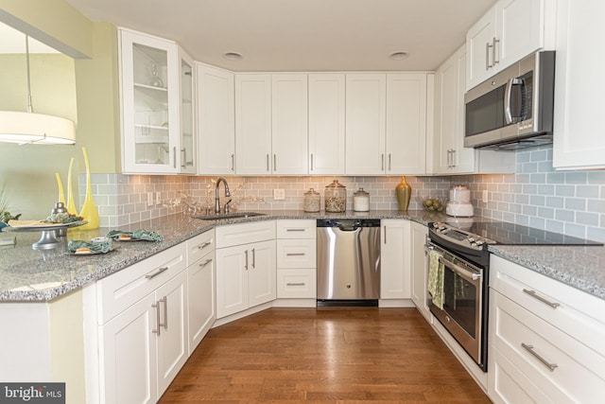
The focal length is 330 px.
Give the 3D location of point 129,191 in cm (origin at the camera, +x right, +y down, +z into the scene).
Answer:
(-135, -8, 256)

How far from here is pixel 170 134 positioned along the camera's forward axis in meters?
2.63

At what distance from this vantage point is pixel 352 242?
3.14 m

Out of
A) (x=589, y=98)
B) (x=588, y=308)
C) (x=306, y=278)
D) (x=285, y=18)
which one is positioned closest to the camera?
(x=588, y=308)

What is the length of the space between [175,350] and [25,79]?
2724 millimetres

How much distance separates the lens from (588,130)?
1433 millimetres

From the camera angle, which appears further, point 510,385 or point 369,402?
point 369,402

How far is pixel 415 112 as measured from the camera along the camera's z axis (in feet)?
11.0

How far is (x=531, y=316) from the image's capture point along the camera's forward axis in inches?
53.8

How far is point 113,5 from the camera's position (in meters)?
2.05

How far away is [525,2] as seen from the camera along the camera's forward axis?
178cm

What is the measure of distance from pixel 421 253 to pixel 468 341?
103 cm

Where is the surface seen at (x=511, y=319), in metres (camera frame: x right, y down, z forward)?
(0.97, 0.54, 1.52)

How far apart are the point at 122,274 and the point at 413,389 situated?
68.2 inches

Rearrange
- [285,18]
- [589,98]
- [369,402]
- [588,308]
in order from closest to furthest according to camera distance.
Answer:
[588,308] → [589,98] → [369,402] → [285,18]

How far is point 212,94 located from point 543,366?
310cm

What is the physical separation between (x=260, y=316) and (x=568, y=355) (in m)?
2.36

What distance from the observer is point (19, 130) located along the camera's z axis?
1874 millimetres

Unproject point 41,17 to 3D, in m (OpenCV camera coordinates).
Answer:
(-1.47, -1.04, 1.84)

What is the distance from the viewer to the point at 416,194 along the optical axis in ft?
12.1

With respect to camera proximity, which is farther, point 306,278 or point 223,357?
point 306,278

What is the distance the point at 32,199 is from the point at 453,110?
12.5 feet

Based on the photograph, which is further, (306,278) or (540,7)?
(306,278)
